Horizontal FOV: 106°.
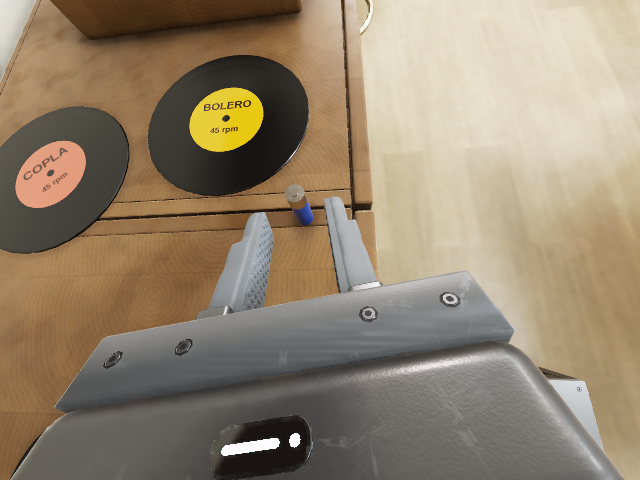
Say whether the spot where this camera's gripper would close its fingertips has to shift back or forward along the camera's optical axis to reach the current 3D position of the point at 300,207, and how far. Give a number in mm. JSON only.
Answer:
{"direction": "forward", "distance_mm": 22}

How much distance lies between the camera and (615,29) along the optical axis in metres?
1.24

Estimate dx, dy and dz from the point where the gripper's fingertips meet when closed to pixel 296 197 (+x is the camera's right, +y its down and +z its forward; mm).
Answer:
(-2, -16, 13)

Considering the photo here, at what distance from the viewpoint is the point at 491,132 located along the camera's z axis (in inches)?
45.63

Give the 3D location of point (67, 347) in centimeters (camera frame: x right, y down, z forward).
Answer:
(-21.5, 9.2, 20.5)

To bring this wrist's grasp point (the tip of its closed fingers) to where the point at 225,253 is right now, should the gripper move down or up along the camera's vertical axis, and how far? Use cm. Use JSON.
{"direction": "down", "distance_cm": 2.6}

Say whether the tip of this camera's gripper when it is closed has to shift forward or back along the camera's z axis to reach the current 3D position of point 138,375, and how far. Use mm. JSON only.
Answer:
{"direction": "back", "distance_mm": 92}

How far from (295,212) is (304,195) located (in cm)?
2.2

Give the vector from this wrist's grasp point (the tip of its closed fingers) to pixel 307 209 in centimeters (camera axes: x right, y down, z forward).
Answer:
(0.4, -1.0, 3.4)

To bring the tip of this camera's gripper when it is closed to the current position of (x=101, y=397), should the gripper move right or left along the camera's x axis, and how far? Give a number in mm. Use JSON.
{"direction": "left", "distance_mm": 39}

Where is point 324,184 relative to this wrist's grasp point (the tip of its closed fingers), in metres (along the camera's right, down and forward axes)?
(0.018, -0.037, 0.068)

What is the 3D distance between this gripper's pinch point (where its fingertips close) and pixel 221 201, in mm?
111

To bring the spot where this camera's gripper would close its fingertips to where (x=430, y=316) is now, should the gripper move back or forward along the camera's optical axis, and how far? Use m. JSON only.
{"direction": "back", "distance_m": 0.095}

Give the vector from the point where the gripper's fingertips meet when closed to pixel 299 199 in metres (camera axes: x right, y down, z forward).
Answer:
(0.000, -0.014, 0.013)

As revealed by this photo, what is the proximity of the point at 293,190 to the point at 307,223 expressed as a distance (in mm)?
47

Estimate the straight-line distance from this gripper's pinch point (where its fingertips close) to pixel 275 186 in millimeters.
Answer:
86

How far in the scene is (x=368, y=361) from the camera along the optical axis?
0.05m

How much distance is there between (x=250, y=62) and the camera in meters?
0.27

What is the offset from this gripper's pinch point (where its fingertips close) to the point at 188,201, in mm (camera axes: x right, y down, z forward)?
(-112, -23, 78)
